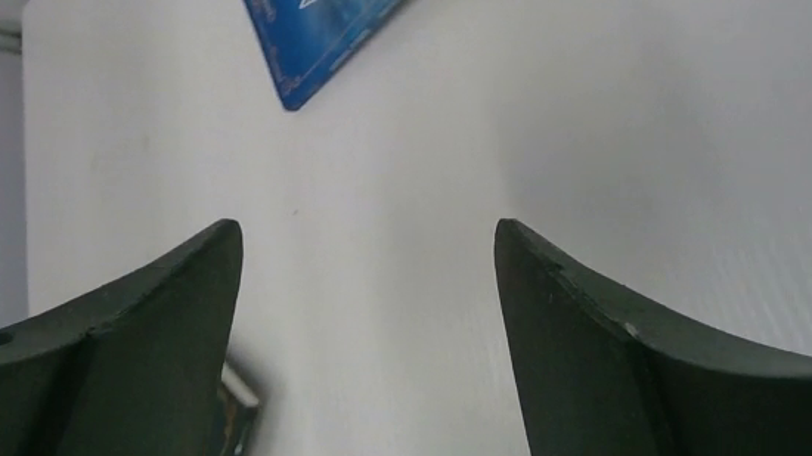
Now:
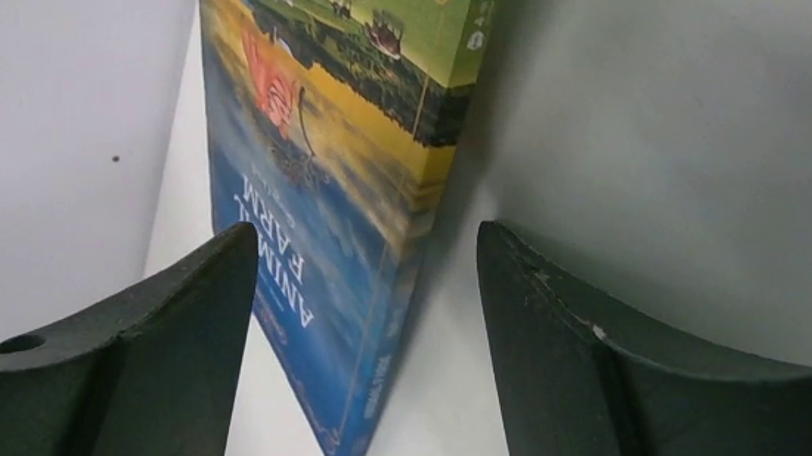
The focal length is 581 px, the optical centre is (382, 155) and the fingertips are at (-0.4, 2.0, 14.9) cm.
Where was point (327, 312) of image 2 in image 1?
out of view
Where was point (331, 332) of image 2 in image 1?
[329, 11]
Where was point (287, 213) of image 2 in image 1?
out of view
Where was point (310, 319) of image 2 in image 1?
[312, 2]
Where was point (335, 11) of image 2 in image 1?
out of view
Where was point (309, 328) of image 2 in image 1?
[306, 8]
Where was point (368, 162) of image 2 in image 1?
out of view
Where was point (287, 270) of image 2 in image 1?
out of view
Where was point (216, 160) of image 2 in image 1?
out of view
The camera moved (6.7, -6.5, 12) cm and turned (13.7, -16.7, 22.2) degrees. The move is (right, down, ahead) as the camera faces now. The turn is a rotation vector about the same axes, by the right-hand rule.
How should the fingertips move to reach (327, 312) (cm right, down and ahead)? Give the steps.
In image 1: out of view, so can't triangulate
Depth by eye ≈ 19.7 cm
Right of the camera = (x − centre x) × depth / focal length = (327 − 382) × 19.7 / 581 = -1.9 cm
Down from the camera = (y − centre y) × depth / focal length = (312 − 155) × 19.7 / 581 = 5.3 cm
Offset = (right, down, depth) − fingertips = (-1.9, 5.3, 19.7) − (-0.4, 2.0, 14.9) = (-1.5, 3.3, 4.8) cm
Between the fingers? no
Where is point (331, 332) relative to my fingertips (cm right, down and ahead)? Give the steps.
In image 1: (329, 11)
Lens distortion: small
With the camera's turn undone = (329, 11) rotated by (-13.7, 16.7, -22.2) degrees = (472, 147)
Shift in y = 147 − 332 = -185 px
Pixels from centre = 147 − 155 = -8 px
Depth = (focal length × move down − pixels from centre × move ahead) / shift = (581 × (-6.5) − (-8) × 12) / (-185) = (-3776.5 − (-96)) / (-185) = -3680.5 / (-185) = 19.9 cm
Right of the camera = (x − centre x) × depth / focal length = (331 − 382) × 19.9 / 581 = -1.7 cm
Down from the camera = (y − centre y) × depth / focal length = (332 − 155) × 19.9 / 581 = 6.1 cm
Offset = (right, down, depth) − fingertips = (-1.7, 6.1, 19.9) − (-0.4, 2.0, 14.9) = (-1.3, 4.1, 5.0) cm
Between the fingers? no
